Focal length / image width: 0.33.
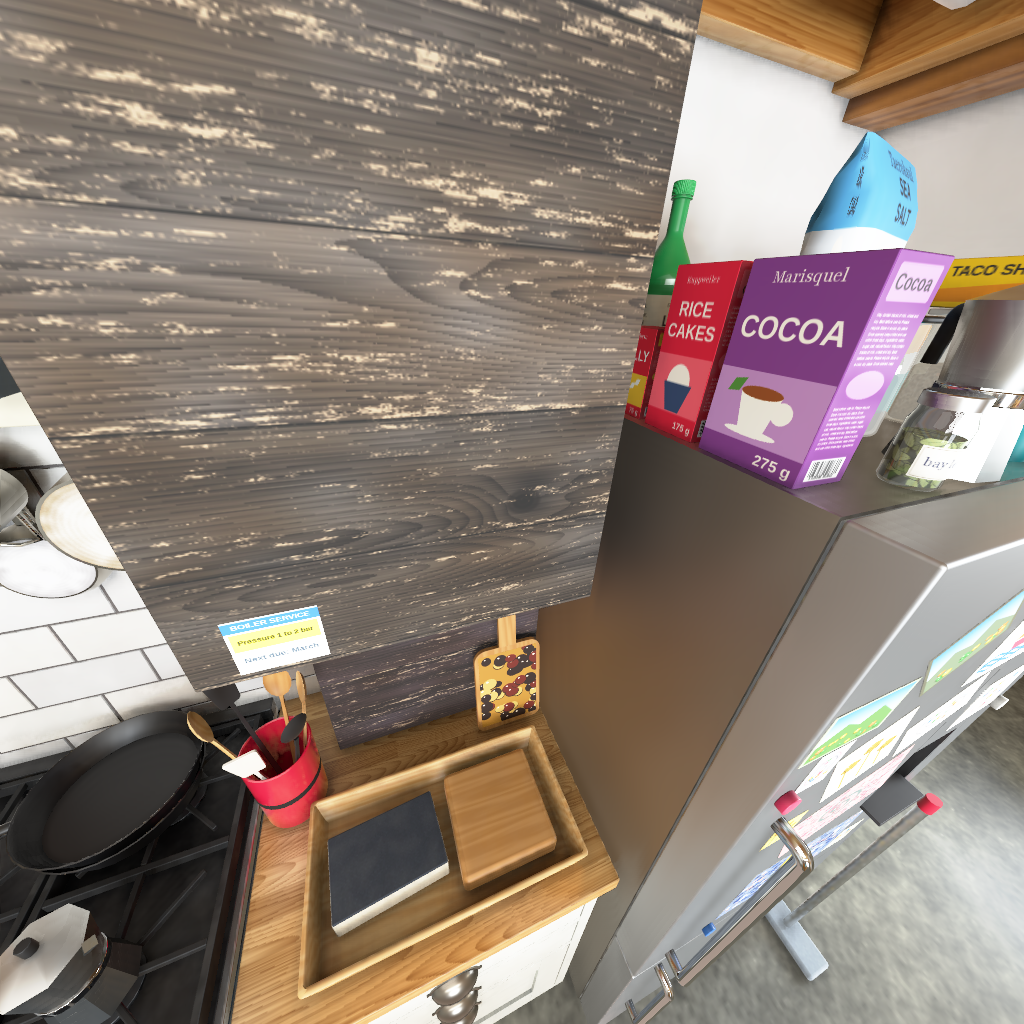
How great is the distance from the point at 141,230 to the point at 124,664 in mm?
970

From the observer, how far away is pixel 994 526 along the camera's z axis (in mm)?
313

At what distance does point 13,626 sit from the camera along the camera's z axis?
714mm

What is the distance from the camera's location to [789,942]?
1281mm

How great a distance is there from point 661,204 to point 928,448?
1.130 ft

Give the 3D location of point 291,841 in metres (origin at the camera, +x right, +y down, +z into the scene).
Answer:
(-0.447, 0.668, 0.767)

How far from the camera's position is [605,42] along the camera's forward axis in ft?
0.99

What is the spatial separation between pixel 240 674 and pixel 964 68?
1.49m

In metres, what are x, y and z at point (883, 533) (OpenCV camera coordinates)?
(0.290, 0.017, 0.295)

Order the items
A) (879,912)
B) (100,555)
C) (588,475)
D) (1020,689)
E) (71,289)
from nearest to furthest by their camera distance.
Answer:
(71,289)
(588,475)
(100,555)
(879,912)
(1020,689)

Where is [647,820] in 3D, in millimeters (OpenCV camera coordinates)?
(235, 534, 656)

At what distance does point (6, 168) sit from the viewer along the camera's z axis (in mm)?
232

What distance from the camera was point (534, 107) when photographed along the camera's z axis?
0.31 meters

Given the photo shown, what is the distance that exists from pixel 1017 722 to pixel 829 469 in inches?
125.61

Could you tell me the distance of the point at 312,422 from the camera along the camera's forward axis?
0.36 meters

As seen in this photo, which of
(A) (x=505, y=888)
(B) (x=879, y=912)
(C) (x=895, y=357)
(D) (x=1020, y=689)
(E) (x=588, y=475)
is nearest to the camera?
(C) (x=895, y=357)

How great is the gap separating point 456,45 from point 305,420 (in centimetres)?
30.6

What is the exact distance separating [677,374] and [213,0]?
0.48m

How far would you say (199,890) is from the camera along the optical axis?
2.299 ft

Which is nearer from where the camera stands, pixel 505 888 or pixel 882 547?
pixel 882 547

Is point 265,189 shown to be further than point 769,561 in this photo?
No

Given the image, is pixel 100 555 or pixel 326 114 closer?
pixel 326 114

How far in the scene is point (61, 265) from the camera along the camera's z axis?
25.8 centimetres
